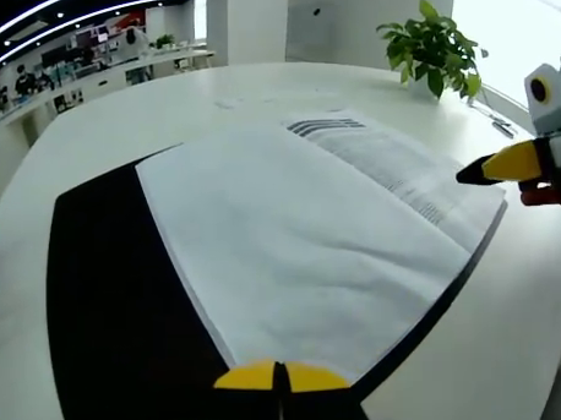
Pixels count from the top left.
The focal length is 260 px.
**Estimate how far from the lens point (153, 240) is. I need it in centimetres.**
17.9

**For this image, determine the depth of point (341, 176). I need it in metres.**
0.244

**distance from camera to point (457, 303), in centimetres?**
14.5

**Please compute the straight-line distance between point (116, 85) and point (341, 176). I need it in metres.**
2.226

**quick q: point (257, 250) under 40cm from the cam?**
yes

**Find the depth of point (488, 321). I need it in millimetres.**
131

